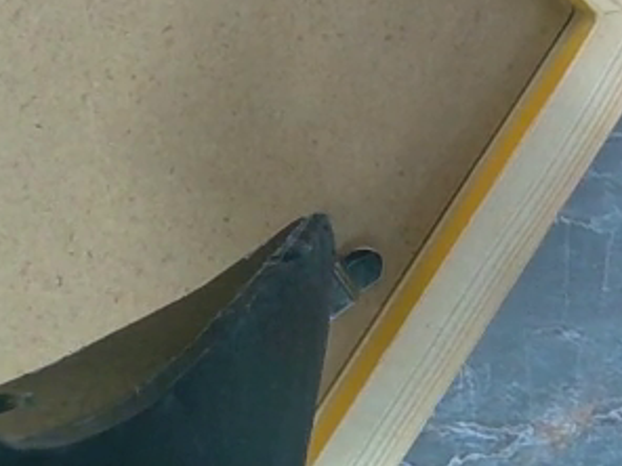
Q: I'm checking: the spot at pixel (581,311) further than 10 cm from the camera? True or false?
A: true
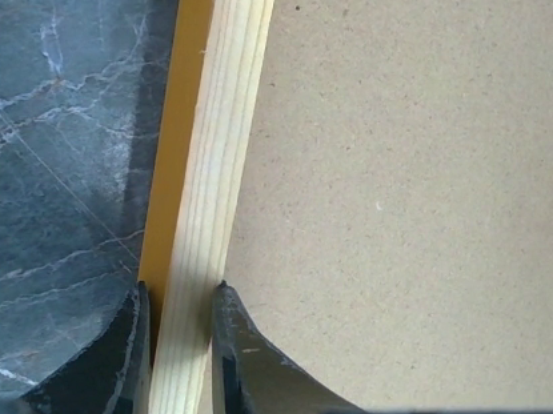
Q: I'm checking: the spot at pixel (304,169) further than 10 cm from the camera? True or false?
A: true
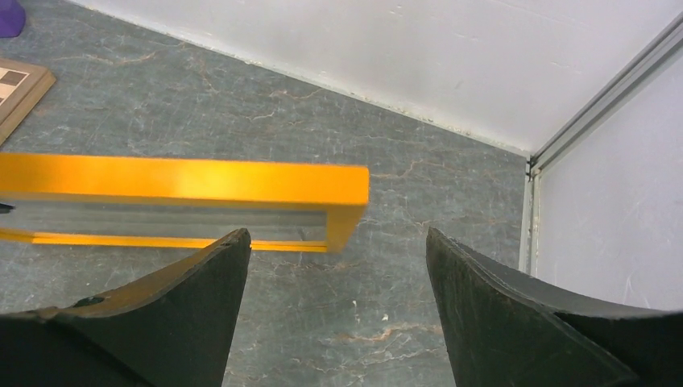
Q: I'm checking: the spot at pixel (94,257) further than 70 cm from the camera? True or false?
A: false
